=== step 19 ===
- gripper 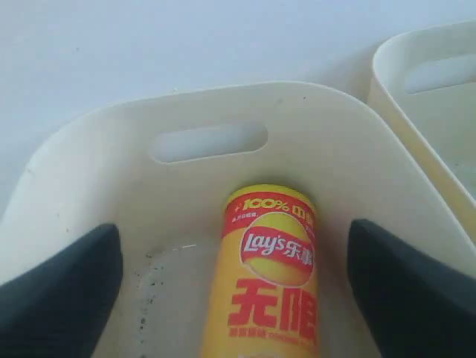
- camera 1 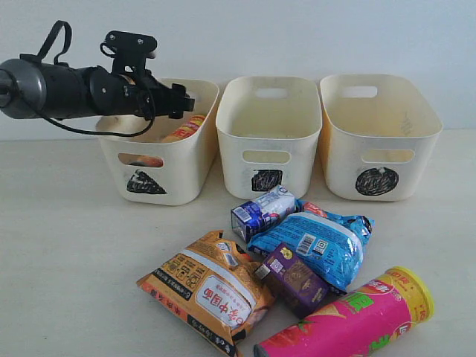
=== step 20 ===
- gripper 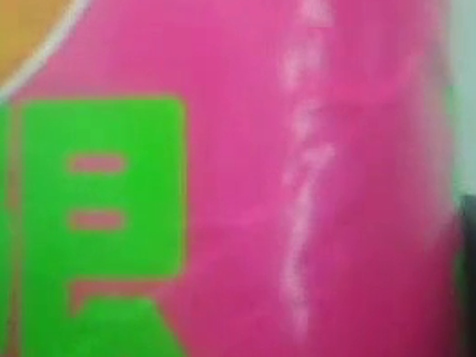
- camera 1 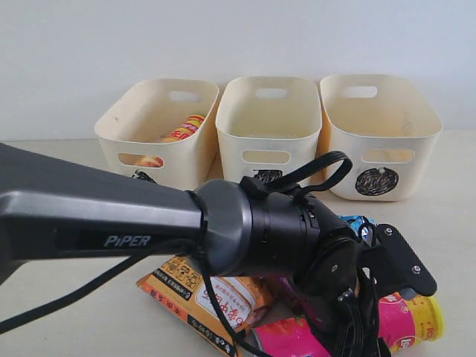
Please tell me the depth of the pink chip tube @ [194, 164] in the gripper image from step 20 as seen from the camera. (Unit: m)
approximately 0.081 metres
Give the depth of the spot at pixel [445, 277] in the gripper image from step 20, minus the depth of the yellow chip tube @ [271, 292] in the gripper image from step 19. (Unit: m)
-0.094 metres
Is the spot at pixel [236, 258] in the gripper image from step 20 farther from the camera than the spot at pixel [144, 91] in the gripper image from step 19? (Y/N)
N
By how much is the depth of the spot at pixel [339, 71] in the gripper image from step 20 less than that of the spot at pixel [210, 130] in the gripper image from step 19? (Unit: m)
0.168 metres
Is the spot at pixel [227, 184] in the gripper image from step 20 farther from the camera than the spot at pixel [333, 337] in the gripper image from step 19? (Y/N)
N
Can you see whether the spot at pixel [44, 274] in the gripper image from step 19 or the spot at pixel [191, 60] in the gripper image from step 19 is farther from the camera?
the spot at pixel [191, 60] in the gripper image from step 19
